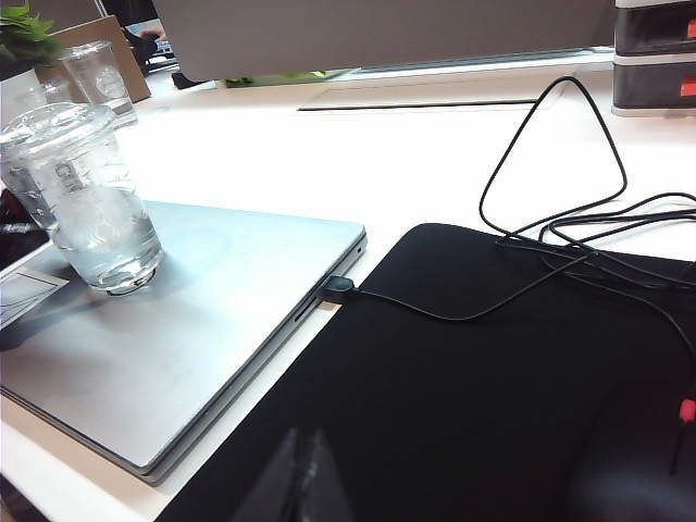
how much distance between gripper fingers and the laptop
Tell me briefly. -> Around 246 mm, I'd say.
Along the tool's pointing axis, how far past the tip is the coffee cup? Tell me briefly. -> Still 261 mm.
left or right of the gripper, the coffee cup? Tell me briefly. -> Looks like left.
